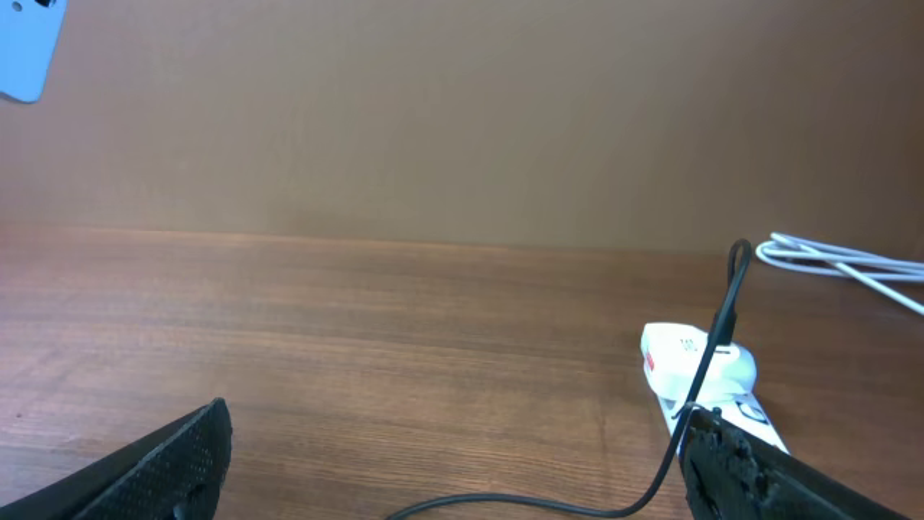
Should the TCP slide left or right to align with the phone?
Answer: left
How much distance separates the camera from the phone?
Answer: 9.1 in
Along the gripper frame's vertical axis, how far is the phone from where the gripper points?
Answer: 2.7 in up
